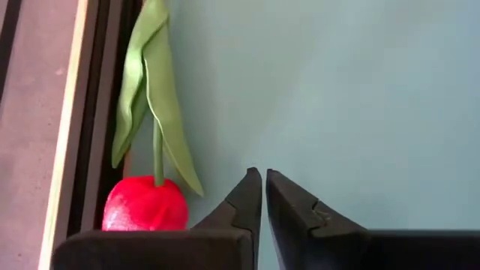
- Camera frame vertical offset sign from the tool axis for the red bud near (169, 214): down
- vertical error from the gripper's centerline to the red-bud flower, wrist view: down: 0.7 cm
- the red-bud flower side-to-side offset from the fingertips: left: 5.2 cm
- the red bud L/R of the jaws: left
